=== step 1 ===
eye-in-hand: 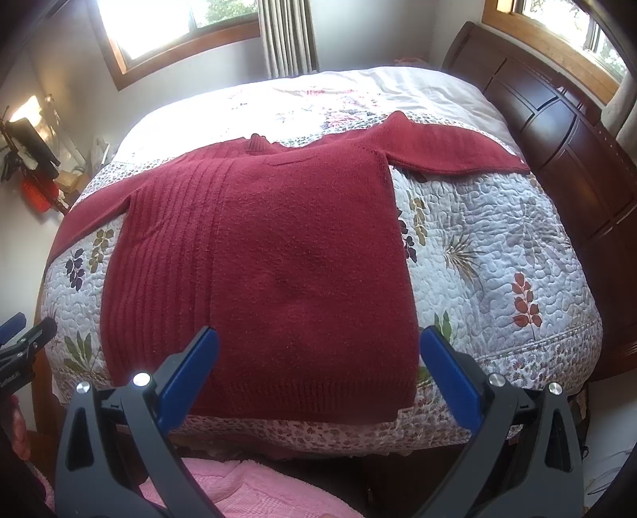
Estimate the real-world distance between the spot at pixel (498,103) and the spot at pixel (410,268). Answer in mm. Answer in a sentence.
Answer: The Euclidean distance from the spot at pixel (498,103) to the spot at pixel (410,268) measures 1080 mm.
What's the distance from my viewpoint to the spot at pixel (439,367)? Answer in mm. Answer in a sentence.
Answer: The z-distance from the camera to the spot at pixel (439,367) is 96 mm.
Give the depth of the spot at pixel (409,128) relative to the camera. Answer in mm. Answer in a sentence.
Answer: The spot at pixel (409,128) sits 409 mm from the camera.
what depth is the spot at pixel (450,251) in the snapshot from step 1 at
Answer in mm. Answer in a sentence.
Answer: From where the picture was taken, the spot at pixel (450,251) in the snapshot from step 1 is about 373 mm away.
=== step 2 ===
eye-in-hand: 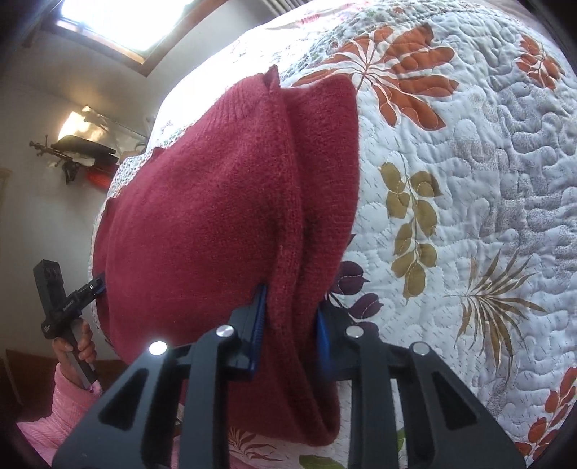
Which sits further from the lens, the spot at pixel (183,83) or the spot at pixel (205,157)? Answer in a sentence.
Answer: As for the spot at pixel (205,157) and the spot at pixel (183,83), the farther away is the spot at pixel (183,83).
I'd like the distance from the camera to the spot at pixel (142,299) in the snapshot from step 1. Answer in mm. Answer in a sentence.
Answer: Measured from the camera, the spot at pixel (142,299) in the snapshot from step 1 is 274 mm away.
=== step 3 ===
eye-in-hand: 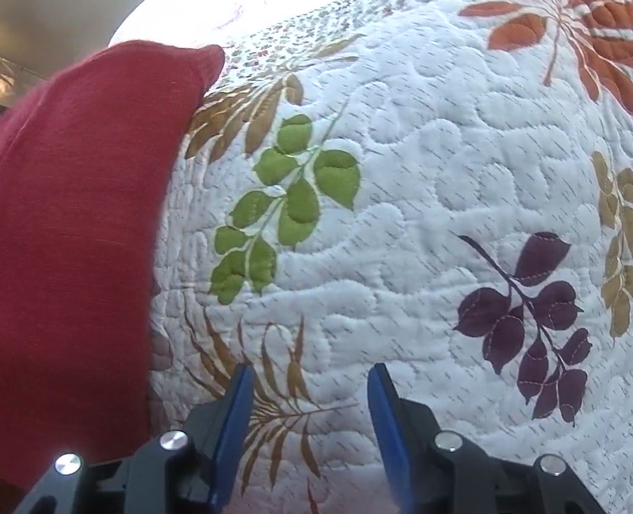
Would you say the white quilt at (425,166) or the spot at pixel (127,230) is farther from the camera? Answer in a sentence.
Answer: Looking at the white quilt at (425,166) and the spot at pixel (127,230), the one further back is the spot at pixel (127,230).
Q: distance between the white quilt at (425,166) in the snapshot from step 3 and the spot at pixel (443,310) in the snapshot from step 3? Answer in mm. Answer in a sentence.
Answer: The Euclidean distance from the white quilt at (425,166) in the snapshot from step 3 to the spot at pixel (443,310) in the snapshot from step 3 measures 62 mm.
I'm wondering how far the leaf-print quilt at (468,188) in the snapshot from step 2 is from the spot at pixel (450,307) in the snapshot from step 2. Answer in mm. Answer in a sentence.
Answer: Taking depth into account, the spot at pixel (450,307) in the snapshot from step 2 and the leaf-print quilt at (468,188) in the snapshot from step 2 are 94 mm apart.
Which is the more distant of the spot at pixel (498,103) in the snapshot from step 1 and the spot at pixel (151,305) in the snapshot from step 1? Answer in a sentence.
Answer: Of the two, the spot at pixel (498,103) in the snapshot from step 1 and the spot at pixel (151,305) in the snapshot from step 1, the farther is the spot at pixel (498,103) in the snapshot from step 1.
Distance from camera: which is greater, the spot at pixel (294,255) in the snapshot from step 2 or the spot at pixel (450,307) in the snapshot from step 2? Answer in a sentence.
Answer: Of the two, the spot at pixel (294,255) in the snapshot from step 2 and the spot at pixel (450,307) in the snapshot from step 2, the farther is the spot at pixel (450,307) in the snapshot from step 2.
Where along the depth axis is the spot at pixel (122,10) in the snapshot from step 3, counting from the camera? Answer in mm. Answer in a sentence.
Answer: The camera depth at the spot at pixel (122,10) in the snapshot from step 3 is 1596 mm.
